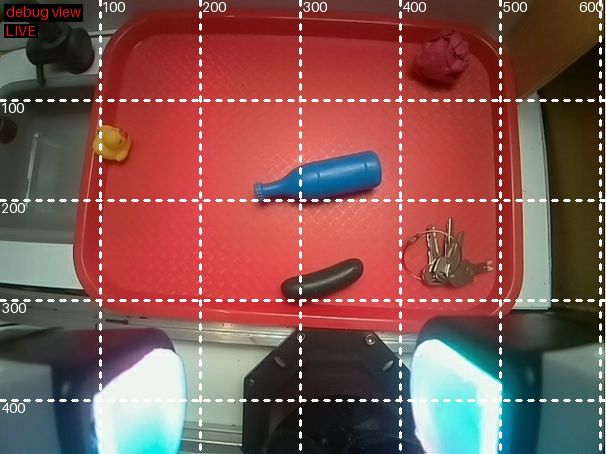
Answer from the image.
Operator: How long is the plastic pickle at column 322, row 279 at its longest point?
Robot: Around 2.9 inches.
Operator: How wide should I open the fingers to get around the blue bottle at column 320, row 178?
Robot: Around 1.3 inches.
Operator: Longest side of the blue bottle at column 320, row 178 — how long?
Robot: Around 4.6 inches.
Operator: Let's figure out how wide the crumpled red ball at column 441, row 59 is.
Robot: Around 2.0 inches.
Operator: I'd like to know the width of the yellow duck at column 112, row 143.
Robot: Around 1.3 inches.
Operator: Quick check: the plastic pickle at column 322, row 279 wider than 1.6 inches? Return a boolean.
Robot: False
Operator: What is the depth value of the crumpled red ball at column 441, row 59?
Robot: Around 11.0 inches.
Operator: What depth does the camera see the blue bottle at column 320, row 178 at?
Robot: Around 10.8 inches.
